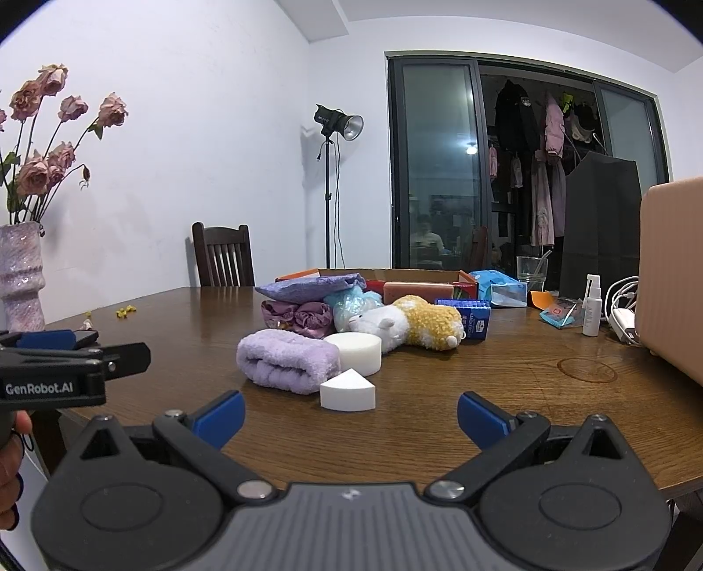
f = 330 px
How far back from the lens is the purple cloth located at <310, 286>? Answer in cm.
41.8 centimetres or so.
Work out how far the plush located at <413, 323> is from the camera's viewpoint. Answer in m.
Approximately 0.377 metres.
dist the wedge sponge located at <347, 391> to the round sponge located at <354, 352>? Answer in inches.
My estimate is 2.5 inches.
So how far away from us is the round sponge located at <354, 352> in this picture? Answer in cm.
It's roughly 30.2 centimetres from the lens.
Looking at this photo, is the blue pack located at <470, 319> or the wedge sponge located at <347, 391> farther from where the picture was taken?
Probably the blue pack.
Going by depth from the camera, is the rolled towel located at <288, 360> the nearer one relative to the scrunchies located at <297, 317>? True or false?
True
